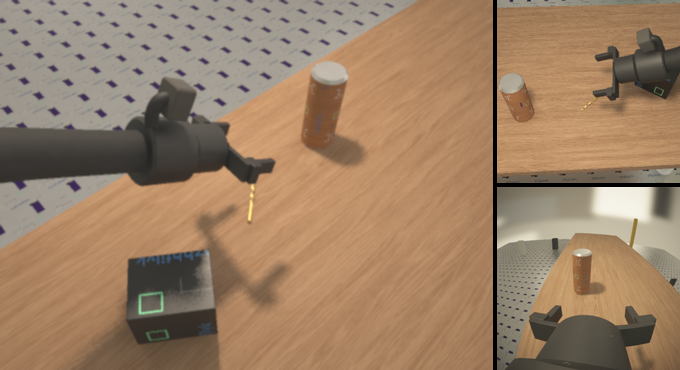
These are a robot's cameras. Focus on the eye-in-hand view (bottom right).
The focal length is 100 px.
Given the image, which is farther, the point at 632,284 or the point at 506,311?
the point at 506,311

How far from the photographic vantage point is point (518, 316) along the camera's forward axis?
103.6 cm

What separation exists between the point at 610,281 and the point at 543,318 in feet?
1.06

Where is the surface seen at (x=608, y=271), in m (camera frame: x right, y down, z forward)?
(0.088, -0.031, 0.440)

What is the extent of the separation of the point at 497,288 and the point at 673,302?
2369 mm

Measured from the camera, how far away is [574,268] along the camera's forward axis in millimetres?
267

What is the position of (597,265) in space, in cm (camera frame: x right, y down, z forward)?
(4.5, -6.1, 48.0)

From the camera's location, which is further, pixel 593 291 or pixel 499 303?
pixel 499 303

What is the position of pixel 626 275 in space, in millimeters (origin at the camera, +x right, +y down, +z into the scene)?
(166, -10, 417)

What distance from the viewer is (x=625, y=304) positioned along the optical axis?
0.28 meters

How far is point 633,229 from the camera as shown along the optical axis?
5.741 ft

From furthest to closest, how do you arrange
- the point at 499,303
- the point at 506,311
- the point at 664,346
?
the point at 499,303 > the point at 506,311 > the point at 664,346

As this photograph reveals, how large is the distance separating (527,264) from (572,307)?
7.936ft

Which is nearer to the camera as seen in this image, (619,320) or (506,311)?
(619,320)

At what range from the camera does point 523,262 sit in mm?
2228

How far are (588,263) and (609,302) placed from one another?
0.13m

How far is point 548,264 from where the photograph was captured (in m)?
2.19

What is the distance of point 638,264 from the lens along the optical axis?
51.9 cm

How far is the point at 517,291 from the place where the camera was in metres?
1.40

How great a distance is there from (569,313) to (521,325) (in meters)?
1.14

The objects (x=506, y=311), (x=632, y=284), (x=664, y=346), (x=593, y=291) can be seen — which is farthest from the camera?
(x=506, y=311)

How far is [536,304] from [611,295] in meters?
0.23

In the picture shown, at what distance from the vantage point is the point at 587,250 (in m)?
0.27
